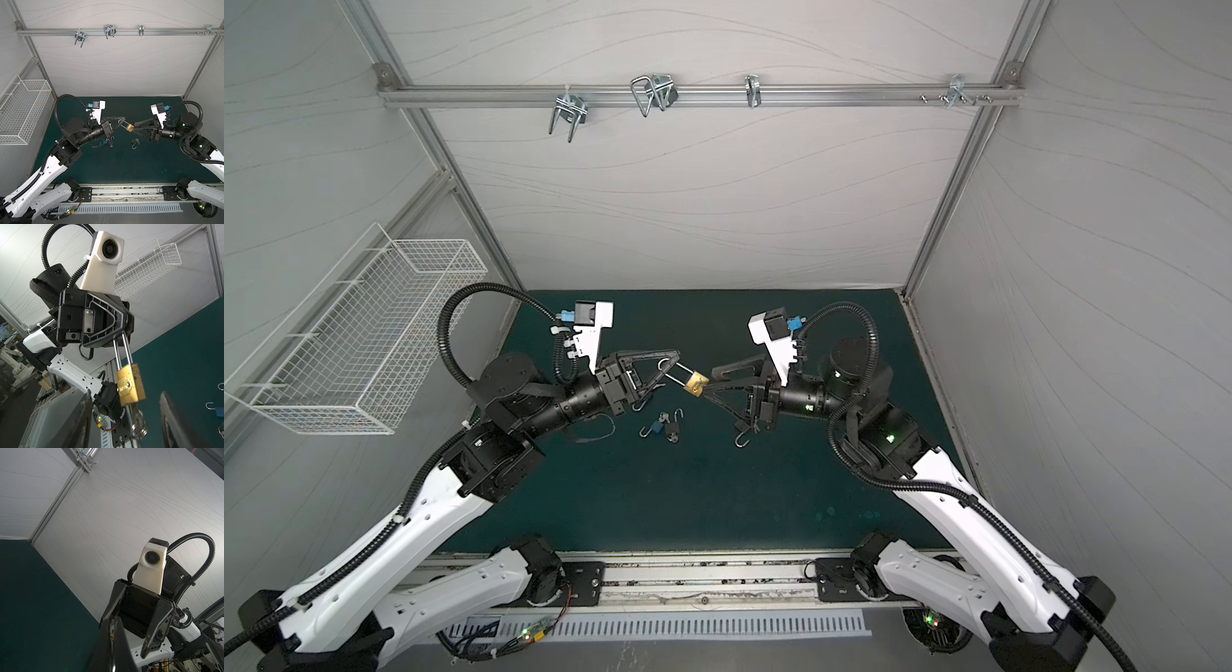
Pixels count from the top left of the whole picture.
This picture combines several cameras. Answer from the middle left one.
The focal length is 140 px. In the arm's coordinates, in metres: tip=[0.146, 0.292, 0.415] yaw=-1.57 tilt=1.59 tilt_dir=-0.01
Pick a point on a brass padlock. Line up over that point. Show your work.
Brass padlock: at (129, 385)
Where the gripper would land: (138, 420)
Error right in the image ≈ 0.002 m
Error up in the image ≈ 0.016 m
Image right, in the arm's axes = (cos(yaw), sin(yaw)) = (cos(-1.57), sin(-1.57)) = (0.001, -1.000)
Image up, in the arm's axes = (-sin(yaw), cos(yaw)) = (1.000, 0.001)
Move = error right × image right + error up × image up = 0.002 × (0.001, -1.000) + 0.016 × (1.000, 0.001) = (0.016, -0.002) m
New position = tip + move = (0.146, 0.292) + (0.016, -0.002) = (0.162, 0.290) m
Distance to move = √(0.016² + (-0.002)²) = 0.016 m
Lined up before moving (within 0.02 m)? 0.016 < 0.02, so yes
